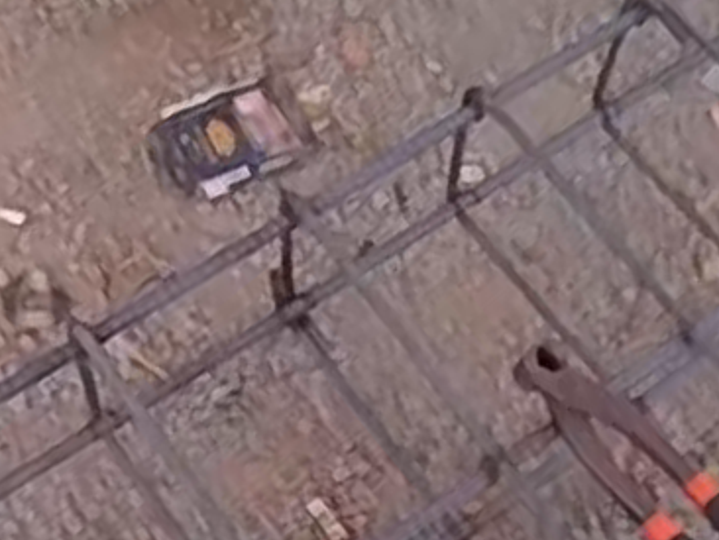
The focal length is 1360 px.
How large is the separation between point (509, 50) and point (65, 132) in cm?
36.9

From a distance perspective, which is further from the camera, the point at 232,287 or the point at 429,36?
the point at 429,36

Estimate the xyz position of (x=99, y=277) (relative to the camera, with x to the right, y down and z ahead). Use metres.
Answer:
(-0.195, 0.006, 1.020)

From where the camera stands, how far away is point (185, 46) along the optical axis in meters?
1.135

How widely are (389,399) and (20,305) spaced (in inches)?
11.11

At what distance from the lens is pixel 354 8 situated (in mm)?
1161

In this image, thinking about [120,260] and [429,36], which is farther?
[429,36]

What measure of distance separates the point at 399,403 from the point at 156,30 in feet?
1.299

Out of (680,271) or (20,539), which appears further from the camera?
(680,271)

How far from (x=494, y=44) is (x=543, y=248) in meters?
0.201

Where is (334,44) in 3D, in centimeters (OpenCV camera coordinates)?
(-2.0, -18.6, 113.8)

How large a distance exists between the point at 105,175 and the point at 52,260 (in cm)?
8.4

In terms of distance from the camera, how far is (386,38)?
1.146 m

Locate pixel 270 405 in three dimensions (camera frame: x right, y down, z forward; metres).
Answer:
(-0.064, 0.097, 0.969)

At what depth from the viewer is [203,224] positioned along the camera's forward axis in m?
1.047

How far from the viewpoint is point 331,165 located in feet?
3.535

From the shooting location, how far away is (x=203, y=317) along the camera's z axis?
100.7cm

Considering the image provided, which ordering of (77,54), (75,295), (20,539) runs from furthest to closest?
(77,54) → (75,295) → (20,539)

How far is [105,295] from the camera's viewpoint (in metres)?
1.017

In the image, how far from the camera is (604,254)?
3.374ft

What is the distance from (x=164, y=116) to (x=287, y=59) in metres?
0.115

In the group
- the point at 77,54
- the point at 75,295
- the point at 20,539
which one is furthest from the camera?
the point at 77,54

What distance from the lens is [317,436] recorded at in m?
0.962
